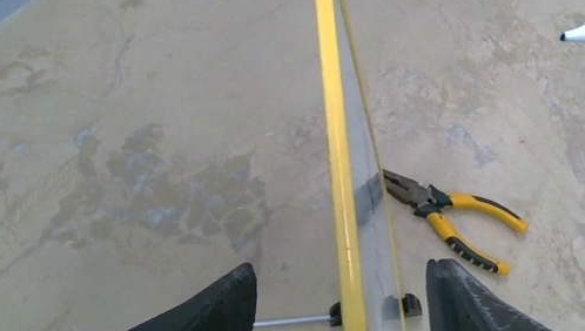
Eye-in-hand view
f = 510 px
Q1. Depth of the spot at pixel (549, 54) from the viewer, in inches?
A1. 21.6 in

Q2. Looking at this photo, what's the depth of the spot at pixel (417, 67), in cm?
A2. 52.8 cm

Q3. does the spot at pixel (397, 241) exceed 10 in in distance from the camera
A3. yep

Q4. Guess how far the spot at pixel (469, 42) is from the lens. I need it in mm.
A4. 550 mm

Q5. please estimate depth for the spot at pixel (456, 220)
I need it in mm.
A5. 443 mm

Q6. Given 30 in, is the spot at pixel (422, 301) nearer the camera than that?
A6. yep

